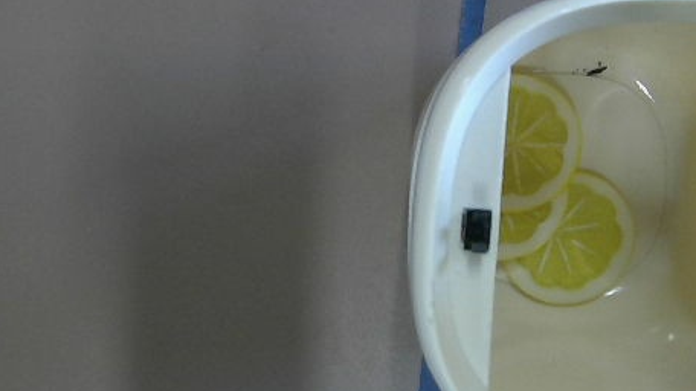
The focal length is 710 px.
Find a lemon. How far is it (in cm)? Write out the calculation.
Pixel: (542, 150)
Edge pixels: (537, 206), (547, 83)
Apparent span = sqrt((547 - 537)^2 + (206 - 83)^2) = 123 px
Physical span: about 5.5 cm
Depth = focal length * physical span / apparent span = 710 * 5.5 / 123 = 31.7 cm
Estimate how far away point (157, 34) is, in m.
0.33
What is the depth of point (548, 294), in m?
0.32
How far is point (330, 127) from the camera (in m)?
0.33
